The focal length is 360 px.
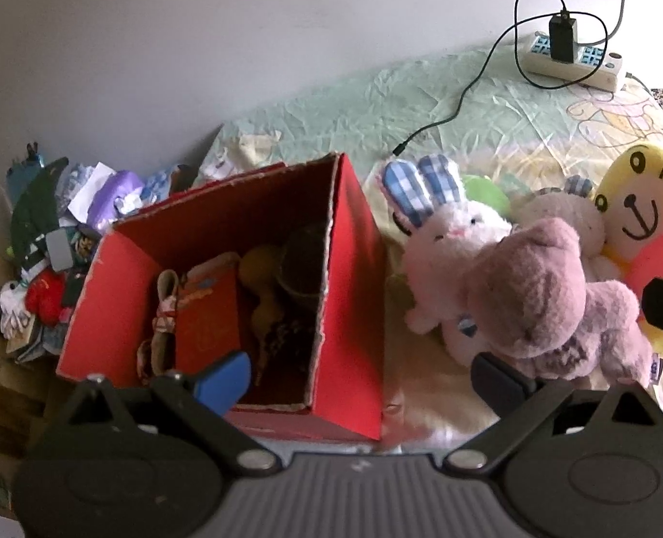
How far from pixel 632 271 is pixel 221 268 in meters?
0.381

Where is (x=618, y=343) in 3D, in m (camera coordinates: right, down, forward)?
(0.159, 0.043, 0.151)

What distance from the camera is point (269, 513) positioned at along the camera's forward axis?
0.047m

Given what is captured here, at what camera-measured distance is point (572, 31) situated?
321mm

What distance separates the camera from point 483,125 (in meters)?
0.404

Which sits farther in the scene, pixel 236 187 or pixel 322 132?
pixel 322 132

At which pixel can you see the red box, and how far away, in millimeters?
[352, 285], 240 millimeters

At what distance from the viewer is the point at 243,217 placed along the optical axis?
0.334 metres

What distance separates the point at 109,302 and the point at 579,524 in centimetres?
42.0

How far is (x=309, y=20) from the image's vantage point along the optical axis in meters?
0.506

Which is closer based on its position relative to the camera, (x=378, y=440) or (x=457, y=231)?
(x=457, y=231)

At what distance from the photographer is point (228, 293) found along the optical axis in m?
0.341

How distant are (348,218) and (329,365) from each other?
107 millimetres

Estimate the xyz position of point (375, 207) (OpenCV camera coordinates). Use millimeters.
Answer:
(48, -69, 394)

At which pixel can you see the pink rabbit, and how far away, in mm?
(453, 246), 202 mm

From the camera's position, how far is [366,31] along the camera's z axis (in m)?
0.517

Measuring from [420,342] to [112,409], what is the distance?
10.05 inches

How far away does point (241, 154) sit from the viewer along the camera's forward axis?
0.566m

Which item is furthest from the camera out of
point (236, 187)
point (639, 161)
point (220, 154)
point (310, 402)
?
point (220, 154)
